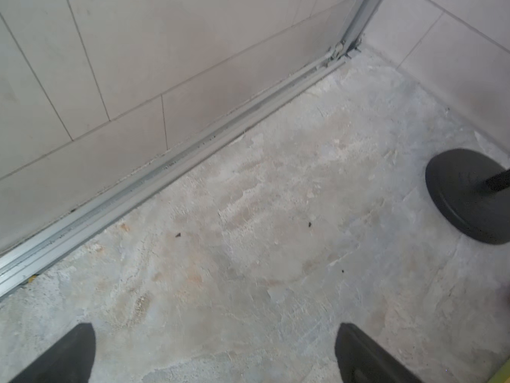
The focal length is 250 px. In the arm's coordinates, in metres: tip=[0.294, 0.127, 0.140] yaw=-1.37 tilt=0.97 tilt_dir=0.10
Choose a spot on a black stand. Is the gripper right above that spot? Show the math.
Black stand: pixel (476, 193)
Where the gripper would land: (195, 331)
Gap right in the image ≈ 0.312 m
Gap up in the image ≈ 0.127 m
Image right, in the arm's axes = (cos(yaw), sin(yaw)) = (cos(-1.37), sin(-1.37)) = (0.199, -0.980)
Image up, in the arm's axes = (-sin(yaw), cos(yaw)) = (0.980, 0.199)
Move = gap right × image right + gap up × image up = 0.312 × (0.199, -0.980) + 0.127 × (0.980, 0.199) = (0.187, -0.280) m
Target = tip + move = (0.294, 0.127) + (0.187, -0.280) = (0.481, -0.153) m
Length of the move = √(0.187² + (-0.280)²) = 0.337 m
Lined up (within 0.02 m)? 0.337 ≥ 0.02, so no
